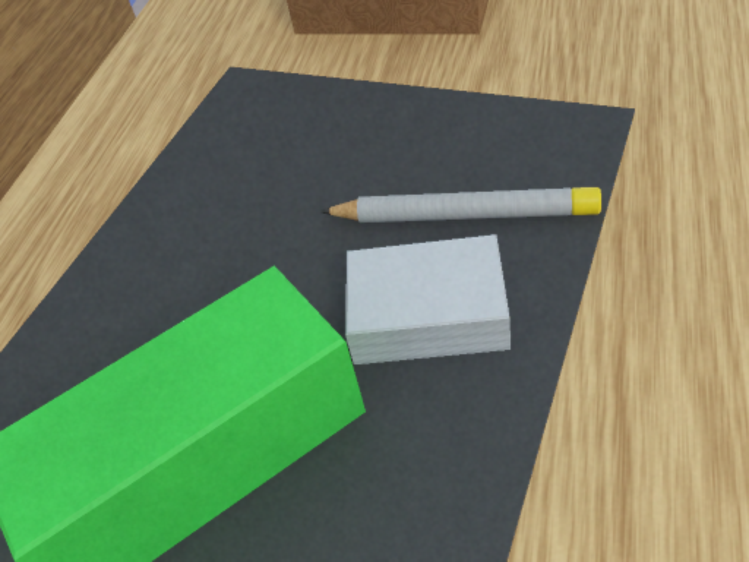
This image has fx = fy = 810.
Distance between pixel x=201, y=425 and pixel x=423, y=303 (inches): 3.5 in
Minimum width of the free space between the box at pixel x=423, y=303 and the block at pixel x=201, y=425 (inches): 0.3 in
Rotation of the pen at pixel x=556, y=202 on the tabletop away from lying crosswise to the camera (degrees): 6 degrees
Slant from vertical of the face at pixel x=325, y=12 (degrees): 0 degrees
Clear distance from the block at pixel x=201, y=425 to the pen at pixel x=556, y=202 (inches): 2.3 in
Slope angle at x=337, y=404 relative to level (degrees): 90 degrees
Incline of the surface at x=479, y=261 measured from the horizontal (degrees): 0 degrees
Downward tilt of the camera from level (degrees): 47 degrees
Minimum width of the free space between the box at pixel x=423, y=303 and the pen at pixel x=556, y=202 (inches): 0.9 in
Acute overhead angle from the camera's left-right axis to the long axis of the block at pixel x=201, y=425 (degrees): 36 degrees
